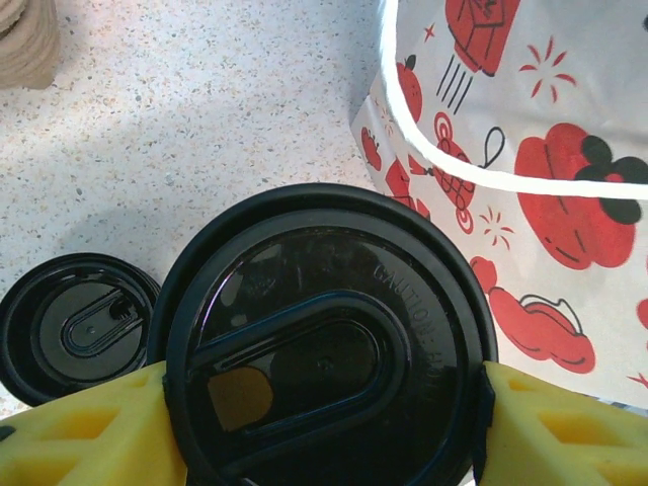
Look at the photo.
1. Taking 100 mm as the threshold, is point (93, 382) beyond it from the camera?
Yes
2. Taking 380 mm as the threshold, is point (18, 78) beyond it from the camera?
No
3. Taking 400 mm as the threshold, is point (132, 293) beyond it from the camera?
No
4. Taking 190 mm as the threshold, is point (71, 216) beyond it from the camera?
Yes
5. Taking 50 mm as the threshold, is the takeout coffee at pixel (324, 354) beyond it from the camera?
Yes
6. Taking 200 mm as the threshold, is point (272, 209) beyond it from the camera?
No
